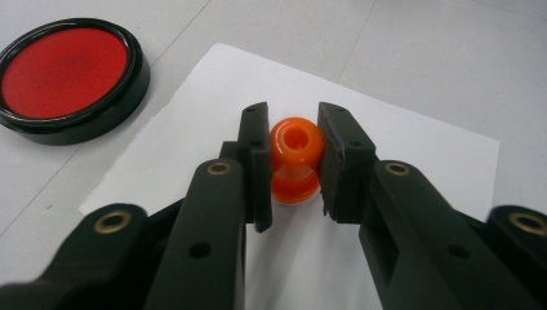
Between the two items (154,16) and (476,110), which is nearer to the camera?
(476,110)

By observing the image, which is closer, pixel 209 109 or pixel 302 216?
pixel 302 216

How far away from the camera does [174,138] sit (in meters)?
0.127

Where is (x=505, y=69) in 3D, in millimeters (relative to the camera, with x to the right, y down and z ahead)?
(122, -45, 146)

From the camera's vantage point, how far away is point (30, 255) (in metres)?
0.104

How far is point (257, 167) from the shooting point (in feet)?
0.254

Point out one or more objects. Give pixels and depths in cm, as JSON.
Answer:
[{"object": "stamp", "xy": [294, 159], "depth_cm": 9.6}, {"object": "white paper", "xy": [413, 149], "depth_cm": 12.5}]

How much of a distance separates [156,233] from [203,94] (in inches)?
3.38

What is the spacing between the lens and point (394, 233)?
62 mm

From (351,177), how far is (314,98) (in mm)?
66

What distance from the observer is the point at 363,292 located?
0.099 metres

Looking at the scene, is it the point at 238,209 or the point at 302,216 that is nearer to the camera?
the point at 238,209

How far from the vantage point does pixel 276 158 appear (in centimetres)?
9.6

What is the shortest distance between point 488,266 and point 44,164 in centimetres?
15.6

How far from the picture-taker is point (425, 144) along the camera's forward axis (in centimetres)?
12.6

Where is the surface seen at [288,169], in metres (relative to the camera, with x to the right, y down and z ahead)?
(0.005, 0.005, 0.099)

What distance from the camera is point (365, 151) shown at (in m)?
0.078

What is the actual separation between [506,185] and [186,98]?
148mm
